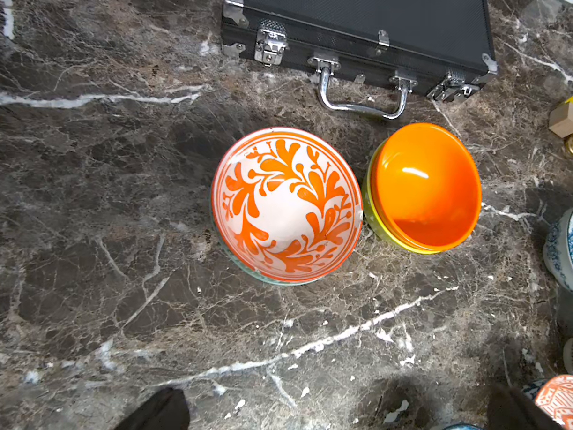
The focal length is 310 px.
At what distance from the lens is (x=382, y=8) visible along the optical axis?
0.307 metres

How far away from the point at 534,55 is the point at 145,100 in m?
0.542

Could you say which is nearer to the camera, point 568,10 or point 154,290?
point 154,290

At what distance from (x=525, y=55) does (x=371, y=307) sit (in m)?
0.443

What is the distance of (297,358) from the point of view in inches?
10.92

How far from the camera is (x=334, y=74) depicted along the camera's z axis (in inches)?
13.58

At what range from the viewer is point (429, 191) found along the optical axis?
11.93 inches

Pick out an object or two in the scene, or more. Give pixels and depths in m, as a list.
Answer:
- yellow bowl [373,214]: 0.272 m

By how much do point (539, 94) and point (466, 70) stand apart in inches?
8.13

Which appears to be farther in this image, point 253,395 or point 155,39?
point 155,39

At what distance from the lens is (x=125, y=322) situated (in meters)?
0.262

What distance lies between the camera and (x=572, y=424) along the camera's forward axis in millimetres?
283

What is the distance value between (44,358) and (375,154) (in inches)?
11.24

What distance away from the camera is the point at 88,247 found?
270mm

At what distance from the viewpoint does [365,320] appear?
29.6 cm

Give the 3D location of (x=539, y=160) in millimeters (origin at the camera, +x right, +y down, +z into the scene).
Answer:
(357, -73, 393)

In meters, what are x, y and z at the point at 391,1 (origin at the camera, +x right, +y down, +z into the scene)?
(0.108, -0.203, 0.312)

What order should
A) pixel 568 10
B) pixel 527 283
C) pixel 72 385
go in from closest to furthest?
pixel 72 385 < pixel 527 283 < pixel 568 10
